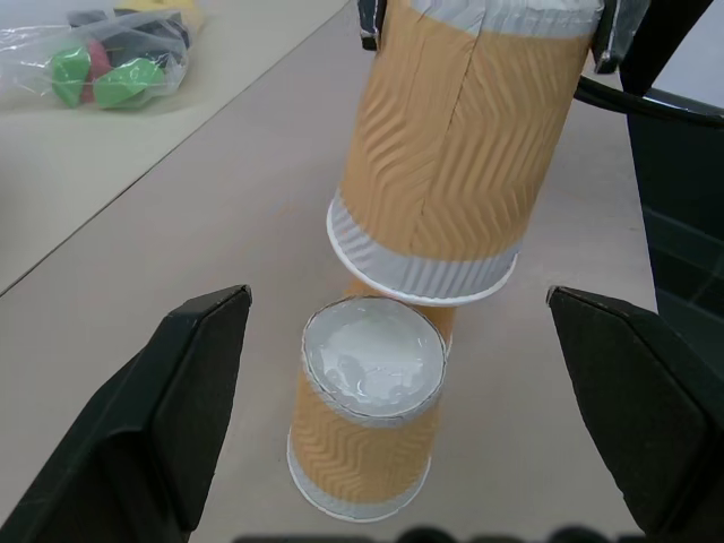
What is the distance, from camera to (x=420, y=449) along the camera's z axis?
6.67 inches

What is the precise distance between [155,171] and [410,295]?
0.957 ft

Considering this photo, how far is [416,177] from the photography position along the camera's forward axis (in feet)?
0.397

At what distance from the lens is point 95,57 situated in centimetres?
40.4

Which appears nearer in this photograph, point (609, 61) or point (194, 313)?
point (194, 313)

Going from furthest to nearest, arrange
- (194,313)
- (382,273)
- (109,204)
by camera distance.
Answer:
(109,204), (382,273), (194,313)

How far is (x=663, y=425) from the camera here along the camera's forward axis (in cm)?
6.7

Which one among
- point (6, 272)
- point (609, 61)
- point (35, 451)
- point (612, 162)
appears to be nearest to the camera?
point (609, 61)

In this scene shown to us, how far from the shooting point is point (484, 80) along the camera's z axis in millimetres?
103

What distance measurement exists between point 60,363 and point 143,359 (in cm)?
21.6

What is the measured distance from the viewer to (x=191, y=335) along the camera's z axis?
0.234 ft

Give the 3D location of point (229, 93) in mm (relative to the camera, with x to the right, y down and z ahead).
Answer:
(-136, -182, 449)

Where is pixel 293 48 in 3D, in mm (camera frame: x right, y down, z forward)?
(-85, -273, 537)

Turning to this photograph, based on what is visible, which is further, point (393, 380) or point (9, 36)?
point (9, 36)

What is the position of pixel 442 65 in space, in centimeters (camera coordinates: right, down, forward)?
(1.9, -4.9, 10.4)

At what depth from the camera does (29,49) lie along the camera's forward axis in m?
0.408

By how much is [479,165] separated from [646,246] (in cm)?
28.5

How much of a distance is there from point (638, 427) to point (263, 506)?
171 millimetres

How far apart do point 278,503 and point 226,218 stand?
0.201 m

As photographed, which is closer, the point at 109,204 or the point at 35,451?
the point at 35,451

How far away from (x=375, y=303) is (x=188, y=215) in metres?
0.210

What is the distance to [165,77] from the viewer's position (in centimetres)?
41.2

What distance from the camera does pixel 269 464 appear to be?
0.683 ft
